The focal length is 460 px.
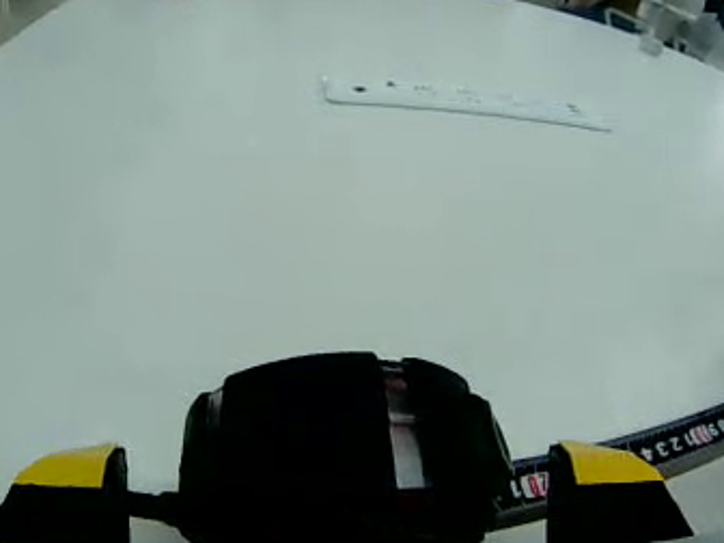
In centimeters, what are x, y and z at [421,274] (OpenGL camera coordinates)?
(3.1, -0.2, -23.8)

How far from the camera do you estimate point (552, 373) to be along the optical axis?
0.203 m

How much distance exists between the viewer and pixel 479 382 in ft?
0.643

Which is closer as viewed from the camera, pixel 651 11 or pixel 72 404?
pixel 72 404

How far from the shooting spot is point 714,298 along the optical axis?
0.253 metres

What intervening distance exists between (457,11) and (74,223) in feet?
2.237

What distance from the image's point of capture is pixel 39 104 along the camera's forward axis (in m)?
0.318

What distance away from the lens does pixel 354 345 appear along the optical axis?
203 millimetres

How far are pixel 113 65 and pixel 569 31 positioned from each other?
0.791m

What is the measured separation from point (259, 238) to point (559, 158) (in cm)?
25.5

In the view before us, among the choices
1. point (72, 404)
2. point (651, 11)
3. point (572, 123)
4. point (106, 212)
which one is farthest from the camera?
point (651, 11)

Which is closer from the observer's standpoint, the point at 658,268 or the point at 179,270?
the point at 179,270

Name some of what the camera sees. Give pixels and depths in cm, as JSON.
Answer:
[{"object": "black tape measure", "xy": [337, 470], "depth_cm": 7.9}]

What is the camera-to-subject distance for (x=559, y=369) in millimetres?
205

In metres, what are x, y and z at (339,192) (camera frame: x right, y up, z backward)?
(-0.014, 0.048, -0.277)

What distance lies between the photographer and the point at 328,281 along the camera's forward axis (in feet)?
0.744

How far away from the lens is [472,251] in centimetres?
25.6

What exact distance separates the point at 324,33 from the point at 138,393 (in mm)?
461
